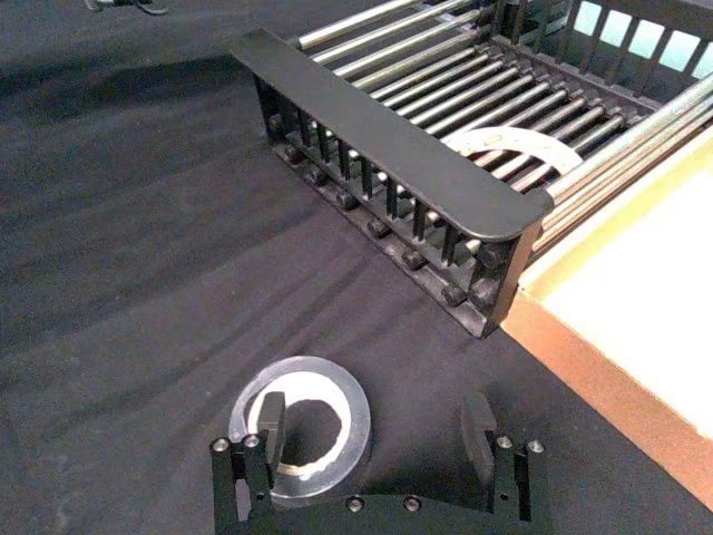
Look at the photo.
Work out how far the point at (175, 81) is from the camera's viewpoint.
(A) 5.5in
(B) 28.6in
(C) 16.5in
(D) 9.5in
C
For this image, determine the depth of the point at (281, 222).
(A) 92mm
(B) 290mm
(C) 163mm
B
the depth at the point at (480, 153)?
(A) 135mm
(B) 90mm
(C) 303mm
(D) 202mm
C
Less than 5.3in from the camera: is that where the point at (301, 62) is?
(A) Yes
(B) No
B
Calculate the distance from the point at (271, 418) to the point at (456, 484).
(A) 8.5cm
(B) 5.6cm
A
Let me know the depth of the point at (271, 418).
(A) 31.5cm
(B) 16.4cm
B
